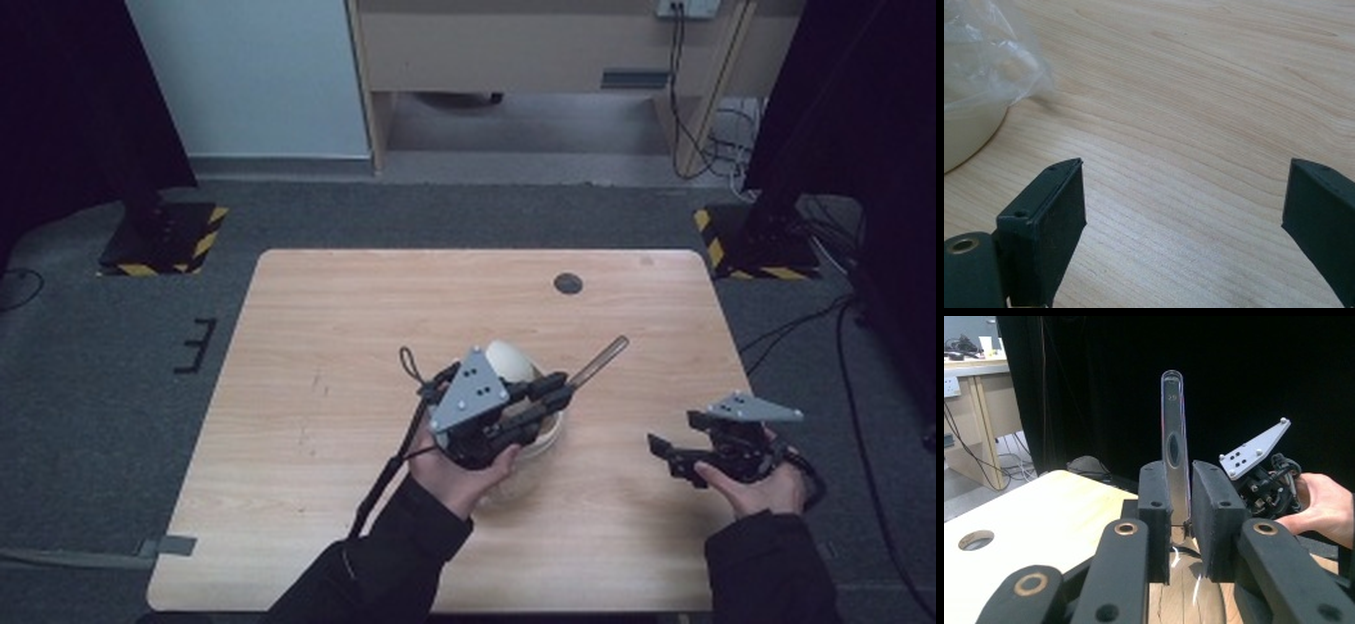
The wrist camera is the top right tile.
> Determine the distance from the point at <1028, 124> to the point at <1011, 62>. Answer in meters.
0.044
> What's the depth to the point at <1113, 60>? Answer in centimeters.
24.7
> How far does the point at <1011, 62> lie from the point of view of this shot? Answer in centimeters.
19.2
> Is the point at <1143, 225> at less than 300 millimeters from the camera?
yes
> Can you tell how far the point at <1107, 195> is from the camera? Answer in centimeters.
17.6
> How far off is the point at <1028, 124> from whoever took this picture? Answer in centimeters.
21.6
